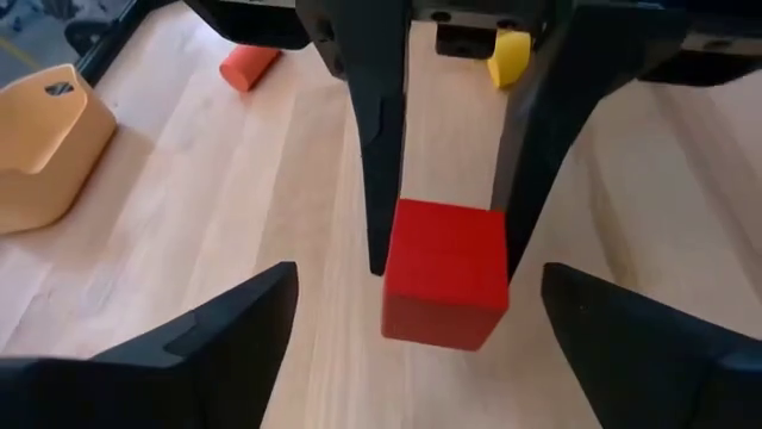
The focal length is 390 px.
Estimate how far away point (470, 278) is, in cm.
9.4
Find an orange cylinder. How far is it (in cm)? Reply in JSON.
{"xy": [244, 66], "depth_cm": 33.1}
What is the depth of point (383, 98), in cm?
10.5
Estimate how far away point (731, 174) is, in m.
0.18
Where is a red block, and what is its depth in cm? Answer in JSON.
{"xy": [445, 280], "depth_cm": 9.4}
